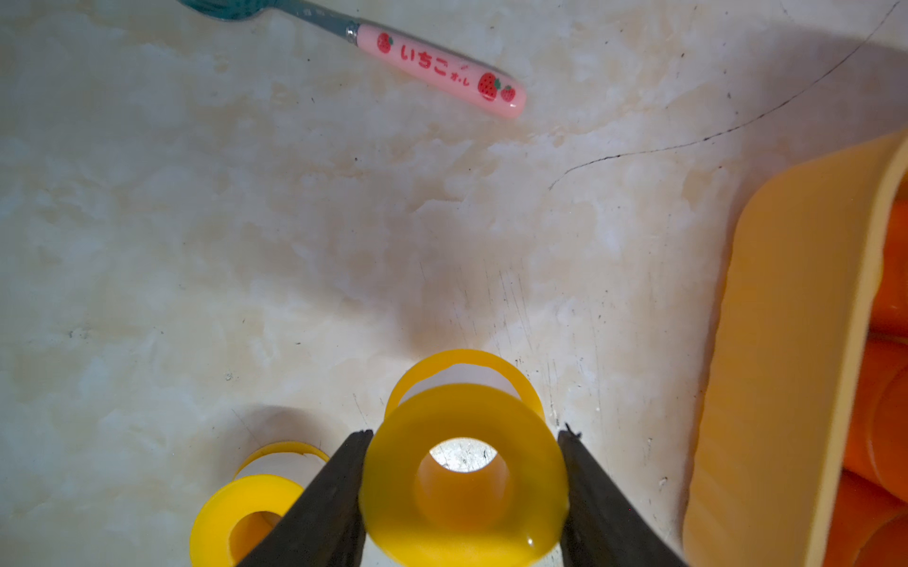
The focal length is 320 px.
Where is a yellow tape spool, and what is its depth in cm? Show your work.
Pixel: (440, 516)
Endpoints: (365, 458), (562, 458)
Span in pixels = 562 − 365 = 197 px
Actual span ≈ 4.9 cm
Depth = focal length × actual span / span in pixels = 320 × 4.9 / 197 = 8.0 cm
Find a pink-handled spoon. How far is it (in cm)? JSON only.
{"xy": [458, 75], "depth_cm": 14.2}
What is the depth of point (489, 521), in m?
0.08
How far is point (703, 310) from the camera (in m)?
0.17
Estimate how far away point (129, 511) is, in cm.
15.0
